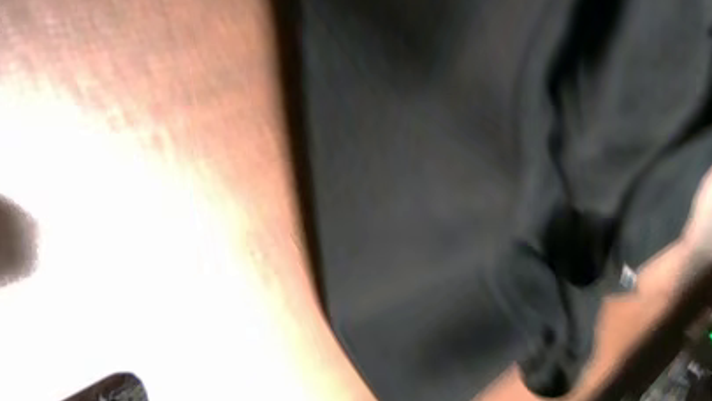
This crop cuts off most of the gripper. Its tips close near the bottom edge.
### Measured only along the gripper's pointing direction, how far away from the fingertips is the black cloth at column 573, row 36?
Roughly 0.104 metres

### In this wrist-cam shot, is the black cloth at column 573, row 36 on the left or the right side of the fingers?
Right

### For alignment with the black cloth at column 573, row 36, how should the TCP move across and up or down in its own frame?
0.047 metres right, 0.040 metres up

